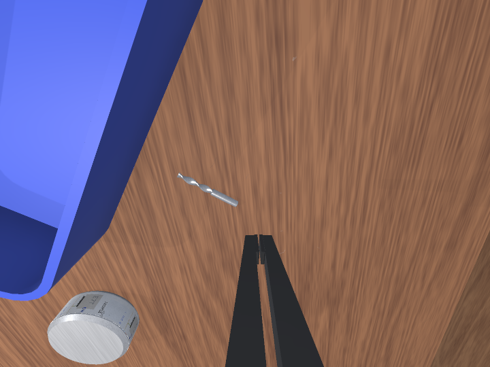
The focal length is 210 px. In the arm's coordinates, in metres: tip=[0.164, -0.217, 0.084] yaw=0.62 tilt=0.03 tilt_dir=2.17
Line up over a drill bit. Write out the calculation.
Drill bit: pixel (209, 190)
Spot straight below the gripper: (251, 181)
Error right in the image: about -0.038 m
Error up in the image: about -0.006 m
Image right, in the arm's axes = (cos(yaw), sin(yaw)) = (cos(0.62), sin(0.62)) = (0.814, 0.581)
Image up, in the arm's axes = (-sin(yaw), cos(yaw)) = (-0.581, 0.814)
Move = error right * image right + error up * image up = -0.038 * (0.814, 0.581) + (-0.006) * (-0.581, 0.814) = (-0.027, -0.027) m
Target = tip + move = (0.164, -0.217) + (-0.027, -0.027) = (0.137, -0.244) m
Distance to move = sqrt((-0.027)^2 + (-0.027)^2) = 0.038 m
Lined up before the move (within 0.02 m)? 0.038 >= 0.02, so no
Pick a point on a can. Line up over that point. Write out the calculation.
Can: pixel (94, 327)
Spot straight below the gripper: (251, 181)
Error right in the image: about -0.161 m
Error up in the image: about -0.149 m
Image right, in the arm's axes = (cos(yaw), sin(yaw)) = (cos(0.62), sin(0.62)) = (0.814, 0.581)
Image up, in the arm's axes = (-sin(yaw), cos(yaw)) = (-0.581, 0.814)
Move = error right * image right + error up * image up = -0.161 * (0.814, 0.581) + (-0.149) * (-0.581, 0.814) = (-0.044, -0.215) m
Target = tip + move = (0.164, -0.217) + (-0.044, -0.215) = (0.120, -0.432) m
Distance to move = sqrt((-0.044)^2 + (-0.215)^2) = 0.219 m
Lined up before the move (within 0.02 m)? 0.219 >= 0.02, so no
